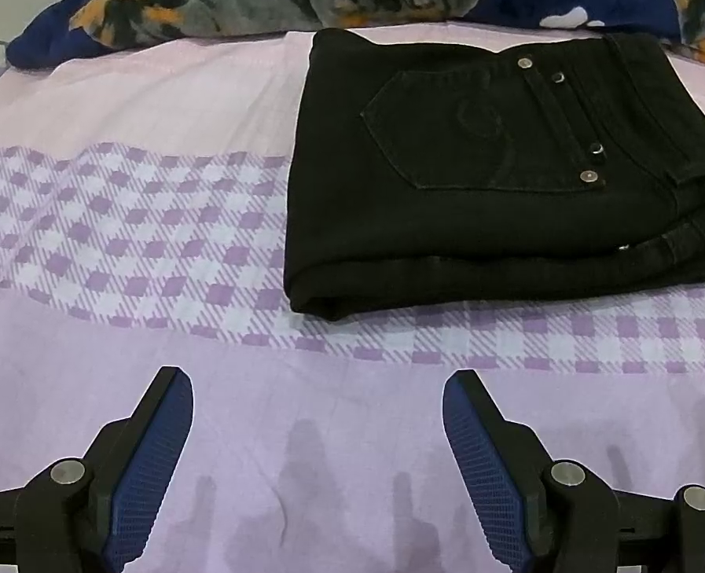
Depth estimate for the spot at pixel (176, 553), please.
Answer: About 157 mm.
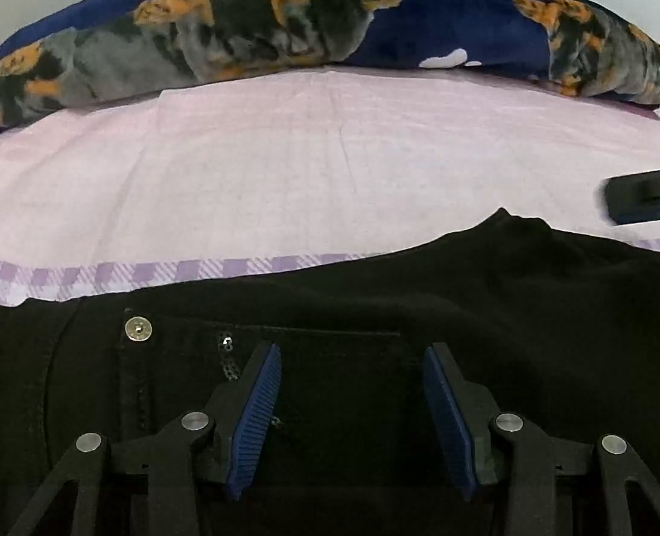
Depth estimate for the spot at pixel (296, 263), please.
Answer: About 192 mm.
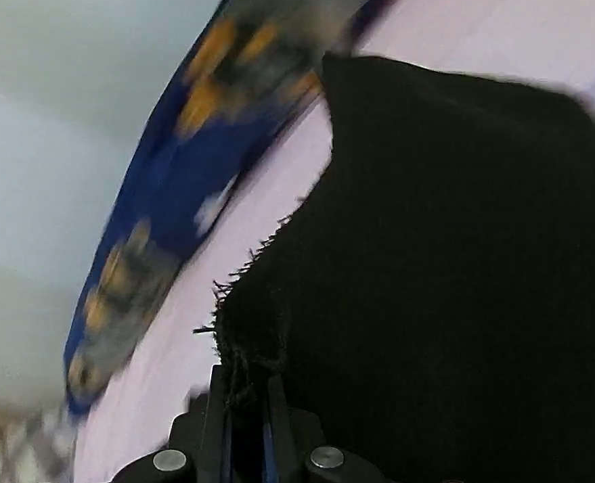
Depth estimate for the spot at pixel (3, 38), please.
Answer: About 409 mm.
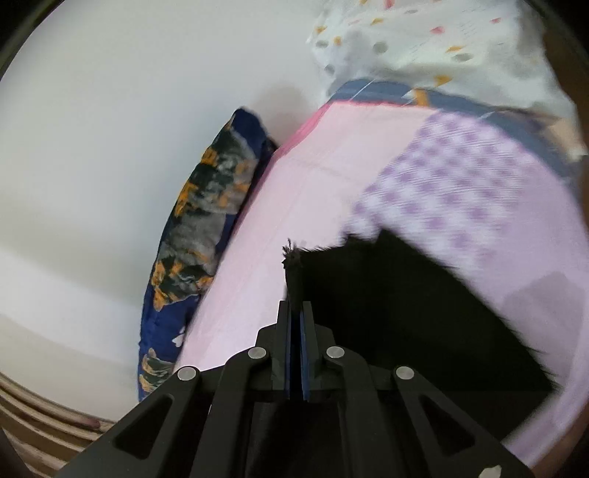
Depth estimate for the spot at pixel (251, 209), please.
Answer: About 428 mm.
